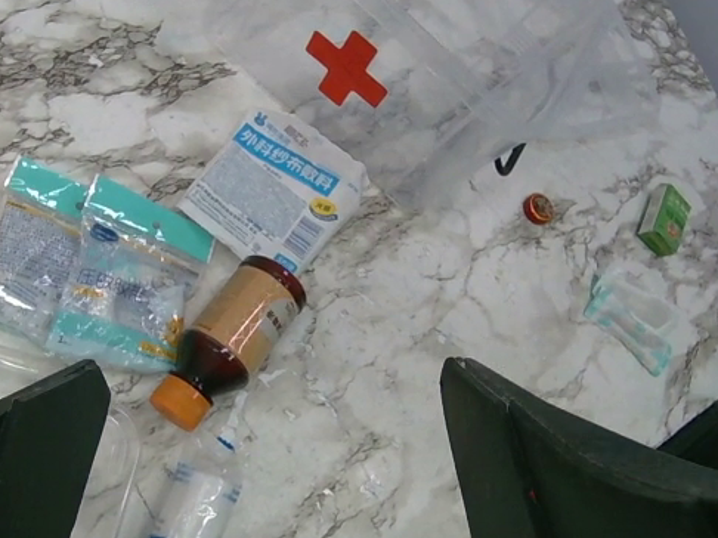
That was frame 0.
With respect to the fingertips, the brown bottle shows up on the left side of the frame.
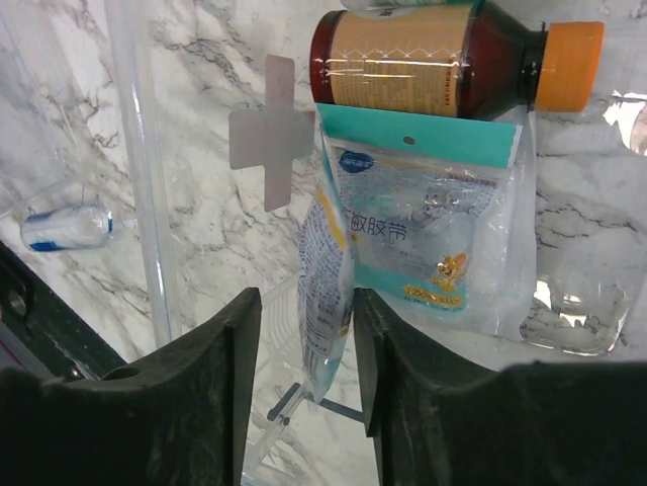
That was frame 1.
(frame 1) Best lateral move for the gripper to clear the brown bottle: left.
